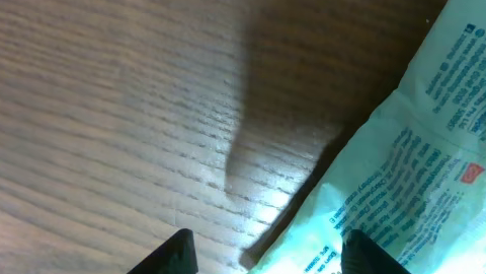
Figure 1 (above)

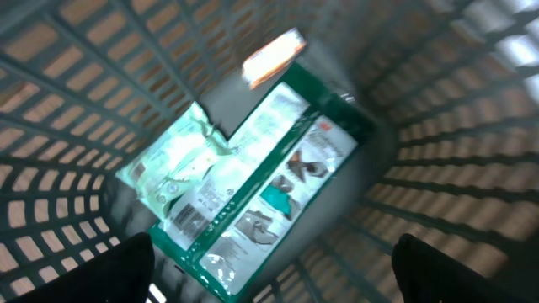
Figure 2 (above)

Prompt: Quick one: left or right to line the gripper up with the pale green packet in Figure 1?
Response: right

